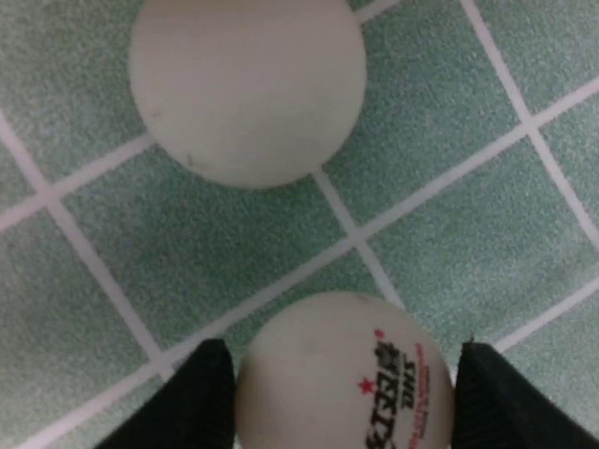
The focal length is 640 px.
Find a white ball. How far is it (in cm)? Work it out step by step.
Pixel: (247, 54)
Edge pixels: (129, 77), (365, 77)
Span in pixels = 365 − 129 = 236 px
Actual span ≈ 3.9 cm
Distance = focal length × actual span / span in pixels = 640 × 3.9 / 236 = 10.6 cm
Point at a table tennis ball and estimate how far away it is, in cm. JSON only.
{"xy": [345, 398], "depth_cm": 10.2}
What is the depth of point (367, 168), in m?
0.14
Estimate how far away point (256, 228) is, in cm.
13.3
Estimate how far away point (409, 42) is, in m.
0.14
